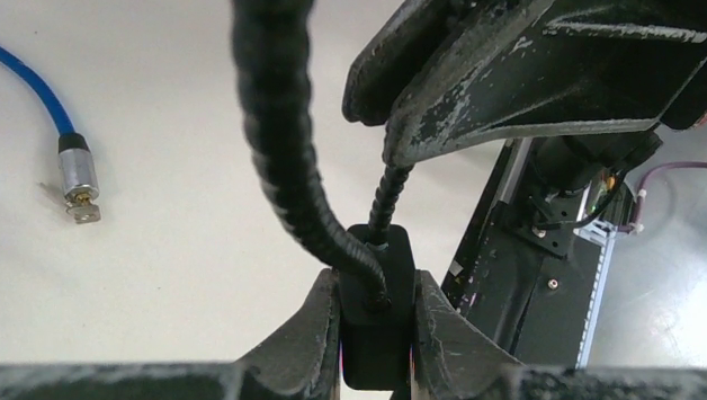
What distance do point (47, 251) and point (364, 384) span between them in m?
0.37

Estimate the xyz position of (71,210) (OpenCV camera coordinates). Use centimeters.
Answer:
(-23.0, 0.9, 41.2)

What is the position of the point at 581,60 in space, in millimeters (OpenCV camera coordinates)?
(48, -29, 100)

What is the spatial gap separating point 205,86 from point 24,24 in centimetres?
18.4

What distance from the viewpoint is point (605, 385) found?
0.03 m

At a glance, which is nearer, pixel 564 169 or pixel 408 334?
pixel 408 334

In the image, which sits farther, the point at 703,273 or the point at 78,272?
the point at 703,273

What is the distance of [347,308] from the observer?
0.11 meters

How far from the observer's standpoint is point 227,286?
406 mm

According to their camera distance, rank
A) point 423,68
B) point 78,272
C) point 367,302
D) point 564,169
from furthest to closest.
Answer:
point 564,169 > point 78,272 > point 367,302 > point 423,68

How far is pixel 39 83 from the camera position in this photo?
470mm

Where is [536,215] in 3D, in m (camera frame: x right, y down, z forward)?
(0.184, 0.016, 0.472)

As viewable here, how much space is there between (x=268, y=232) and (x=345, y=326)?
13.71 inches

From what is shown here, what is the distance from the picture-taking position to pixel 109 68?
1.632 feet

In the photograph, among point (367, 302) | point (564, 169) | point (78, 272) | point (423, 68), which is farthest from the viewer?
point (564, 169)

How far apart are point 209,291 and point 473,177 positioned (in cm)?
28.3

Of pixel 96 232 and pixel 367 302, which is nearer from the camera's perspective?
pixel 367 302

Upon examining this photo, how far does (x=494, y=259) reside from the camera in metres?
0.46

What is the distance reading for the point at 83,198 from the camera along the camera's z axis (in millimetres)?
414

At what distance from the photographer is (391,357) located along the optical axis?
0.11 m

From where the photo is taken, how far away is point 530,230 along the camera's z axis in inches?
18.48

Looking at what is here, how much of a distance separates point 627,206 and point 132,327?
505 millimetres
